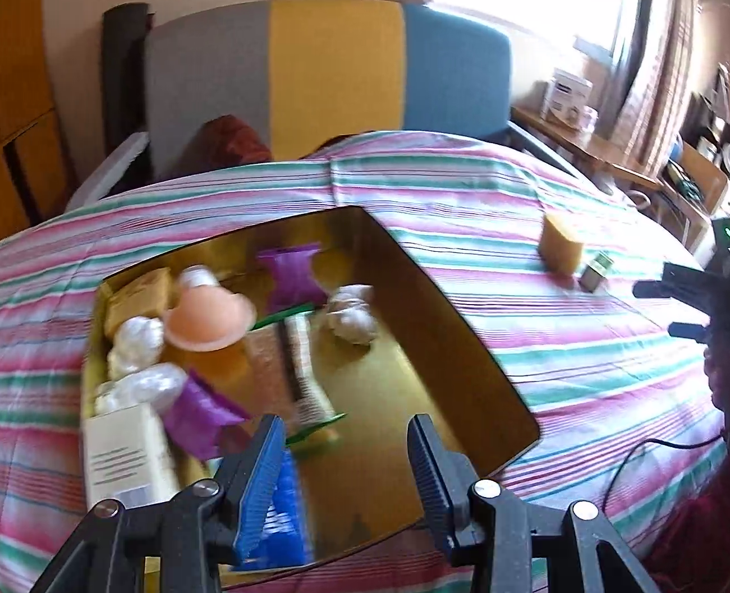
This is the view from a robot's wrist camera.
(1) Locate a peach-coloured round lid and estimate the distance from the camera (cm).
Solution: 209,321, 24 cm
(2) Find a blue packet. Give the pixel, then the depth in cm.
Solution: 286,516, 16 cm
